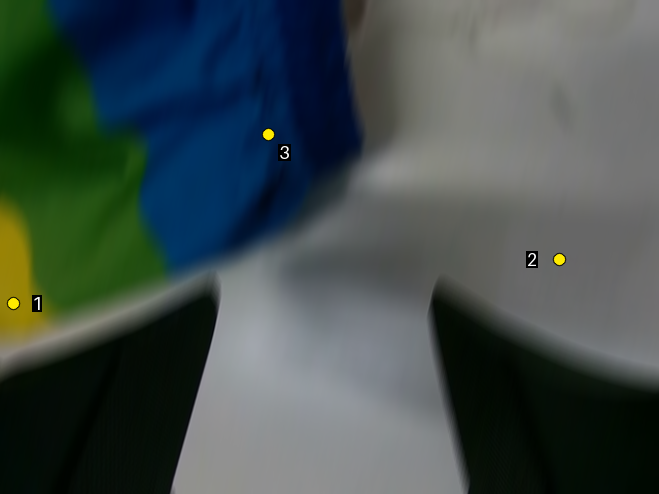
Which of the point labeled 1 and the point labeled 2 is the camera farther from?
point labeled 1
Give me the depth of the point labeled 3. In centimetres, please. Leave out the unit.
12.2
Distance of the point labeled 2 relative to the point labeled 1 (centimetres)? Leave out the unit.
22.2
